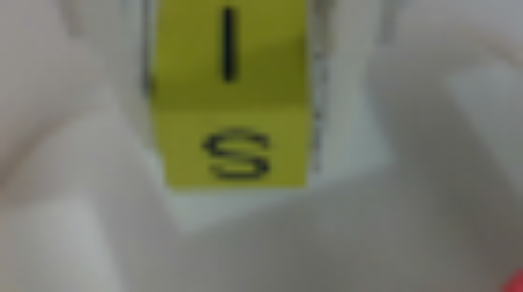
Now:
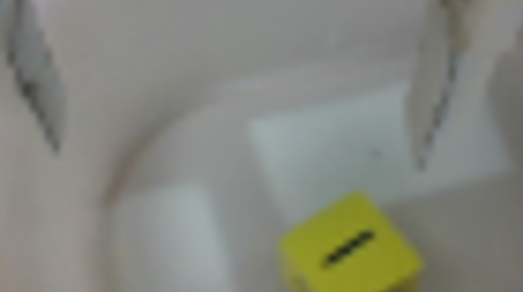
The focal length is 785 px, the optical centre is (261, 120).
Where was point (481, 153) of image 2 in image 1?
[367, 147]
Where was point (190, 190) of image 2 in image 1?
[71, 200]
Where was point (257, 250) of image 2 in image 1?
[148, 258]
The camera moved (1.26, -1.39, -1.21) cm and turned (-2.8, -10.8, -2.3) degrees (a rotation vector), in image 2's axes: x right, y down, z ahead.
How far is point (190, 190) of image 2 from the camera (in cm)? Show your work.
Match in image 1: (71, 200)
Lens distortion: small
Corrected for the turn = (71, 200) rotated by (2.8, 10.8, 2.3) degrees = (221, 155)
Parallax in y = 155 − 190 = -35 px
Pixels from centre = 155 − 120 = 35 px
Depth = (focal length × move down − pixels from centre × move ahead) ÷ parallax = (785 × (-1.39) − 35 × (-1.21)) ÷ (-35) = (-1091.15 − (-42.35)) ÷ (-35) = -1048.8 ÷ (-35) = 30.0 cm
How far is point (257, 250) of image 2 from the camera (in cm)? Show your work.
Match in image 1: (148, 258)
Lens distortion: small
Corrected for the turn = (148, 258) rotated by (2.8, 10.8, 2.3) degrees = (292, 216)
Parallax in x = 292 − 257 = 35 px
Pixels from centre = 292 − 261 = 31 px
Depth = (focal length × move right − pixels from centre × move ahead) ÷ parallax = (785 × 1.26 − 31 × (-1.21)) ÷ 35 = (989.1 − (-37.51)) ÷ 35 = 1026.61 ÷ 35 = 29.3 cm
